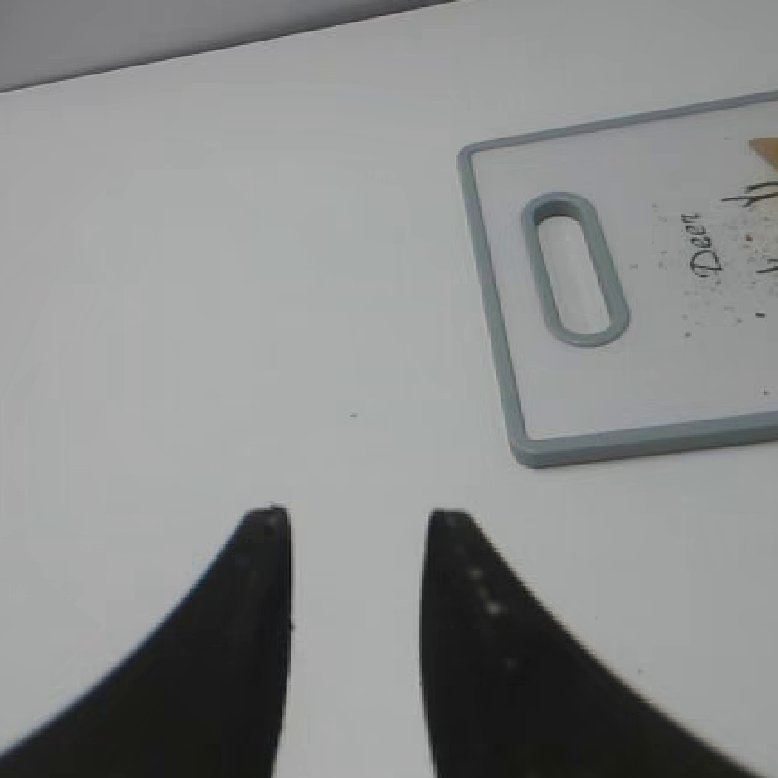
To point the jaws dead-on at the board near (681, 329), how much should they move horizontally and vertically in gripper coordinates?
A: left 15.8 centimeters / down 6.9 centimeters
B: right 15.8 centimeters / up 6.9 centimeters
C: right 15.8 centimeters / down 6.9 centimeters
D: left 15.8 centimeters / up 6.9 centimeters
C: right 15.8 centimeters / down 6.9 centimeters
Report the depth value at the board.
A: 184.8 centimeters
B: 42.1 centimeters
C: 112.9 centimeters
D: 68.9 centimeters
B: 42.1 centimeters
